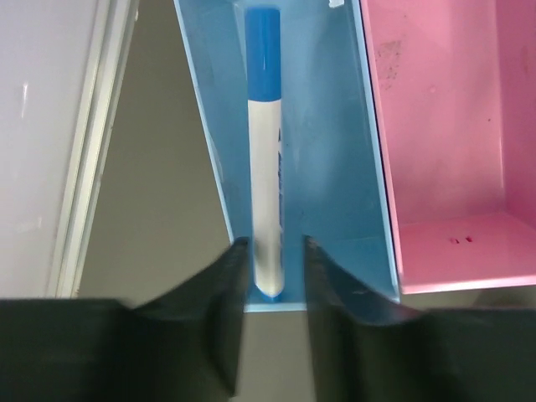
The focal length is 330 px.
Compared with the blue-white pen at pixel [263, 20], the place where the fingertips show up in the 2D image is lower.
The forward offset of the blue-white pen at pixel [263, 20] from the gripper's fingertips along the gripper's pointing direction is 2.8 cm.
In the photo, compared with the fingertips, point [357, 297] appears lower.
